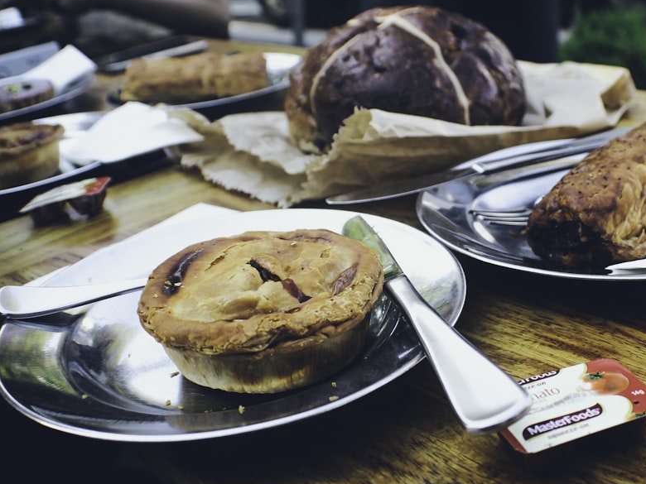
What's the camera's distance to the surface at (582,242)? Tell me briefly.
It's roughly 54.2 centimetres from the lens.

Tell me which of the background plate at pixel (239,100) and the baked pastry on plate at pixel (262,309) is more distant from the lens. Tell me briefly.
The background plate is more distant.

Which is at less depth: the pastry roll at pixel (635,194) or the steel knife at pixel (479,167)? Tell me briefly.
That's the pastry roll.

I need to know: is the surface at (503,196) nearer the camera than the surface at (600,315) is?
no

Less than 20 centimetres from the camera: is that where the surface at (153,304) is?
no

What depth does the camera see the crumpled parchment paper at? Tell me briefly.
It's about 67.5 centimetres away.

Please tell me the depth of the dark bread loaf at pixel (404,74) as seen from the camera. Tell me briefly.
The dark bread loaf at pixel (404,74) sits about 70.7 centimetres away.

